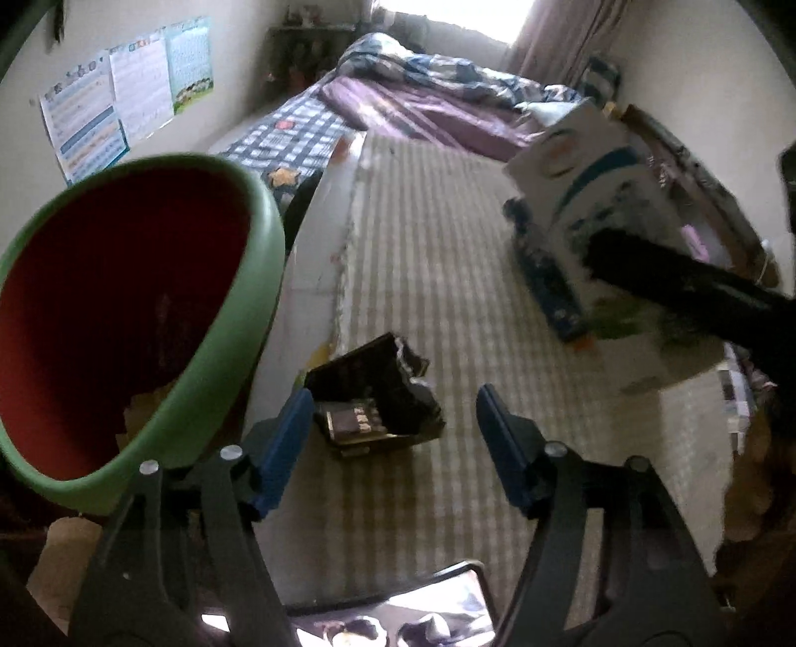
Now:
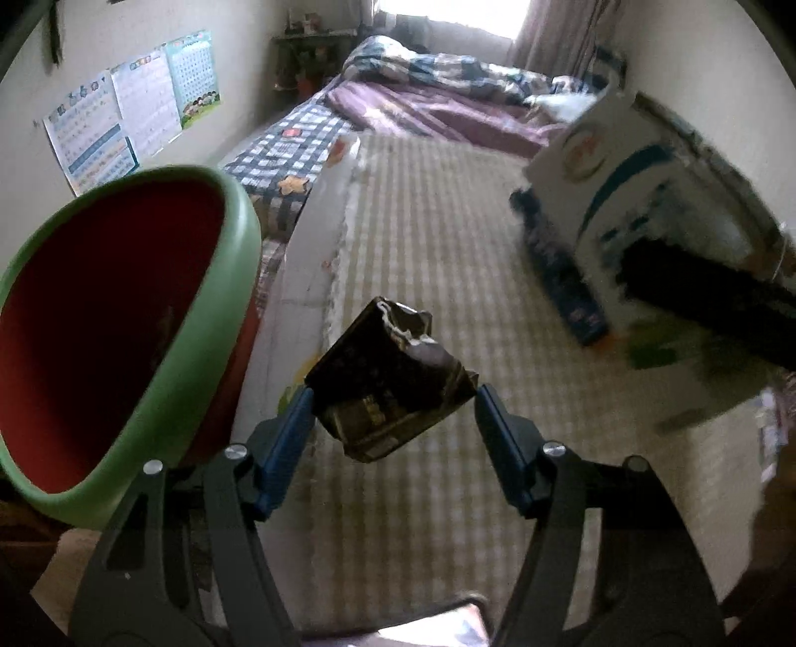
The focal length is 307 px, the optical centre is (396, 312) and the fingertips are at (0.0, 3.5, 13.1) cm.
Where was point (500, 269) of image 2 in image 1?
[492, 270]
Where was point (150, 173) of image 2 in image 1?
[158, 159]
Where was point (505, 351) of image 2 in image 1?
[496, 343]
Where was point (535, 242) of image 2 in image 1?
[524, 246]
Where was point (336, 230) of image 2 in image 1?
[343, 226]
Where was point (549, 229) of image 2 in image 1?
[537, 235]
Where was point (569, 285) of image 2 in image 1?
[554, 288]
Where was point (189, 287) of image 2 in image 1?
[198, 278]
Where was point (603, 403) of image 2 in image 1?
[582, 394]
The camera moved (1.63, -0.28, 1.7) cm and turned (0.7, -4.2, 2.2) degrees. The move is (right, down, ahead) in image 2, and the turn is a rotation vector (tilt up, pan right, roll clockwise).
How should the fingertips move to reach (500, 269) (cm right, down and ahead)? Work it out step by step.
Same point in image 1: (492, 270)
Lens distortion: small
Corrected for the turn = (492, 270) rotated by (-0.7, 4.2, -2.2) degrees = (515, 269)
Parallax in x = 515 − 500 = 15 px
Pixels from centre = 515 − 396 = 119 px
Depth = (focal length × move right − pixels from centre × move ahead) / parallax = (307 × 1.63 − 119 × 1.7) / 15 = (500.41 − 202.3) / 15 = 298.11 / 15 = 19.9 cm
Right of the camera ≈ 7.1 cm
Down from the camera ≈ -2.9 cm
Offset = (right, down, depth) − fingertips = (7.1, -2.9, 19.9) − (0.0, 3.5, 13.1) = (7.1, -6.4, 6.8) cm
If I closed now, would that point be between the fingertips? no
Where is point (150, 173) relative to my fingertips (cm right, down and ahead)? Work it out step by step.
Same point in image 1: (158, 159)
Lens distortion: too large to triangulate
Estimated depth ≈ 15.8 cm
Right of the camera ≈ -18.7 cm
Down from the camera ≈ -10.6 cm
Offset = (right, down, depth) − fingertips = (-18.7, -10.6, 15.8) − (0.0, 3.5, 13.1) = (-18.7, -14.1, 2.7) cm
If I closed now, would that point be between the fingertips? no
